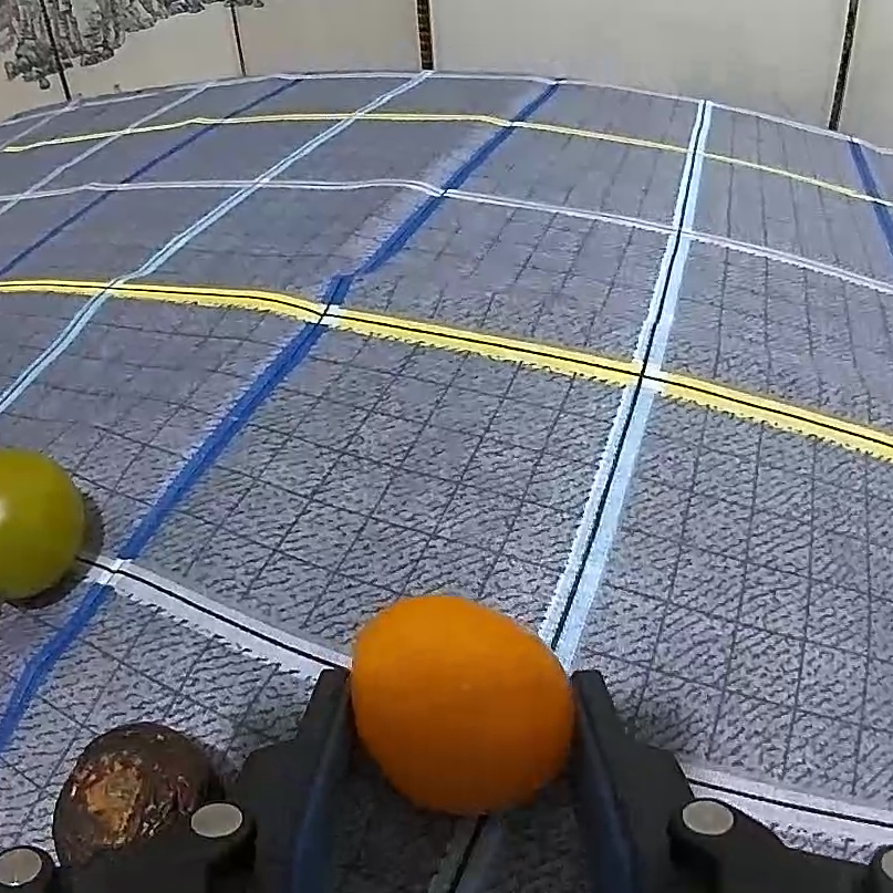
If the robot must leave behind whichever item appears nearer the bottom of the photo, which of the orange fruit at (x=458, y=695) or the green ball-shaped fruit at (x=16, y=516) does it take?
the green ball-shaped fruit
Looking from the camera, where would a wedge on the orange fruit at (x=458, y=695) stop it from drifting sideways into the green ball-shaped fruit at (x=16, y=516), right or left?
left
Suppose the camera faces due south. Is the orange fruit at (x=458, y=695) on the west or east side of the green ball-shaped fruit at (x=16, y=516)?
west
